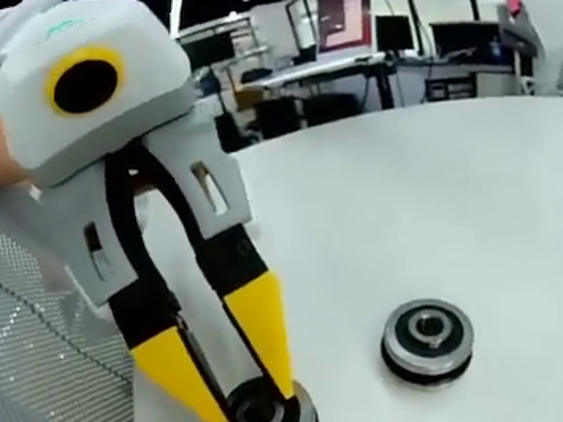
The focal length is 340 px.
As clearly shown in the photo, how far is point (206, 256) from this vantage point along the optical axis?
12.4 centimetres

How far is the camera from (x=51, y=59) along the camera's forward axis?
0.261 ft

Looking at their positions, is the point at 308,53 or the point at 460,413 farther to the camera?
the point at 308,53

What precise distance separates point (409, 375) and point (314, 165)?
0.315 m

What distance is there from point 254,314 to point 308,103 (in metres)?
2.740

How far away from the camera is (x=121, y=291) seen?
4.51 inches

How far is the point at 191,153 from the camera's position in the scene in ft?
0.428

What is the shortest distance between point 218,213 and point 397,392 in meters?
0.108

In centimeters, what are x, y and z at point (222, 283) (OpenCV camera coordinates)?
(-2.2, 2.6, 12.1)

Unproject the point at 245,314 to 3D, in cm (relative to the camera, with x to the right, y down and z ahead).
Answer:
(-1.4, 3.8, 11.9)

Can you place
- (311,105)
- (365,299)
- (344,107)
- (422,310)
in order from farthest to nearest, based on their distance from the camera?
(311,105), (344,107), (365,299), (422,310)

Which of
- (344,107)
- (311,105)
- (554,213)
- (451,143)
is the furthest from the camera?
(311,105)

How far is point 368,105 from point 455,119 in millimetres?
1626

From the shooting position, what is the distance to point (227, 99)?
3.355 m

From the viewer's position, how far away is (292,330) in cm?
17.5

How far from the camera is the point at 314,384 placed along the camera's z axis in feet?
0.456

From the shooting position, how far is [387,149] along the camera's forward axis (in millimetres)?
416

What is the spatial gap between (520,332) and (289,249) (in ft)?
0.553

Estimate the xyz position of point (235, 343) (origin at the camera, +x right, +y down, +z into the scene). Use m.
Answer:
(-0.026, 0.074, 0.177)

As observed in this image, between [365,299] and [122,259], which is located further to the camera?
[365,299]

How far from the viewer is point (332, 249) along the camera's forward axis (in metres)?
0.237

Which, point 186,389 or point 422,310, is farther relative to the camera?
point 422,310

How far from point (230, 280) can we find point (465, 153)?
0.358 metres
